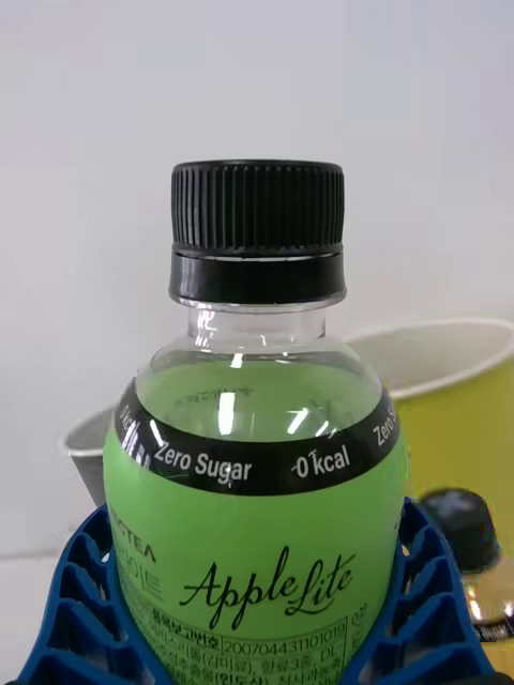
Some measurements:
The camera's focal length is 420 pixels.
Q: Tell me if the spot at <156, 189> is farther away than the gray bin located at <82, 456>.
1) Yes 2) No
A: 1)
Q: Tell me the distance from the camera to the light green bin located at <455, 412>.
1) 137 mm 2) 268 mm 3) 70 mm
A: 2)
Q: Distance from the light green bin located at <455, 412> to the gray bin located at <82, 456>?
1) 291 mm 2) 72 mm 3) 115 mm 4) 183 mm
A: 1)
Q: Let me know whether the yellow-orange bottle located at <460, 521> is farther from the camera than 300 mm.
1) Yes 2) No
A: 2)
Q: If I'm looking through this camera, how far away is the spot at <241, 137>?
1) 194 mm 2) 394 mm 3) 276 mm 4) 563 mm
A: 2)
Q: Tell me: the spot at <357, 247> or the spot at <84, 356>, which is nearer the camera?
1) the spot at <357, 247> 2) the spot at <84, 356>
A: 1)
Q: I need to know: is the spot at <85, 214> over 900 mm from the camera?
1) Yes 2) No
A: 2)
